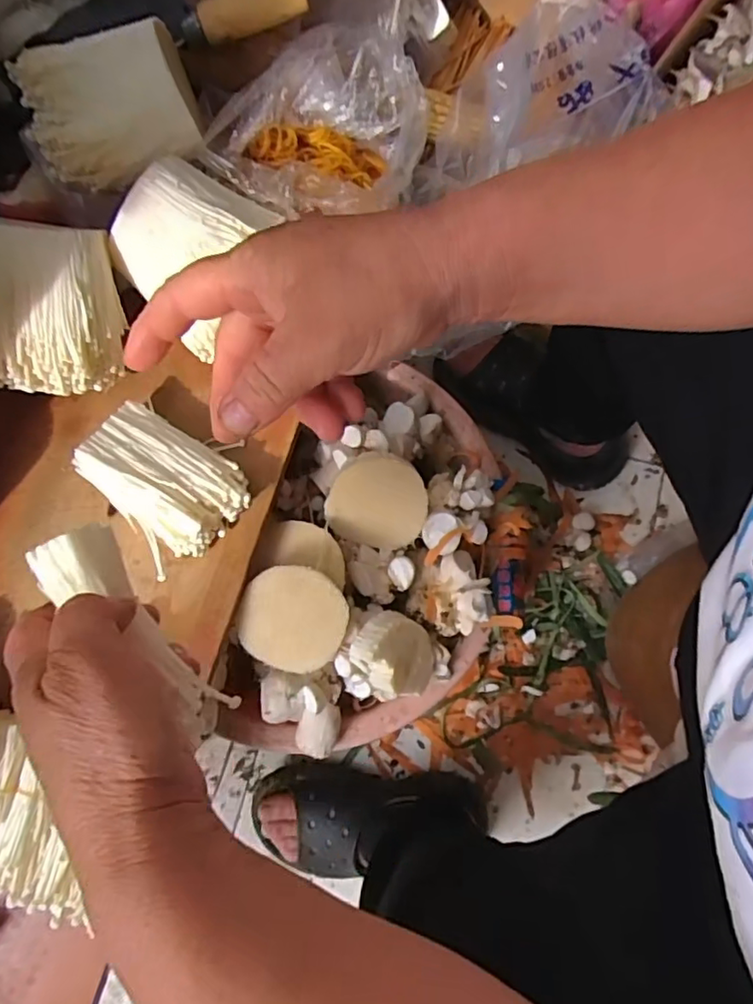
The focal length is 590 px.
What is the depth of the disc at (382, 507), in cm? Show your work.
Endpoints: (324, 503), (428, 502)
Real size ≈ 8.9 cm
Apparent size = √((428 − 324)² + (503 − 502)²) = 104 px
Distance from the camera = focal length × real size / apparent size = 590 × 8.9 / 104 = 50.5 cm
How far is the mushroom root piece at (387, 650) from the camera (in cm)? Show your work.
Endpoints: (387, 610), (387, 701)
Real size ≈ 7.7 cm
Apparent size = 701 − 610 = 91 px
Distance from the camera = focal length × real size / apparent size = 590 × 7.7 / 91 = 49.9 cm
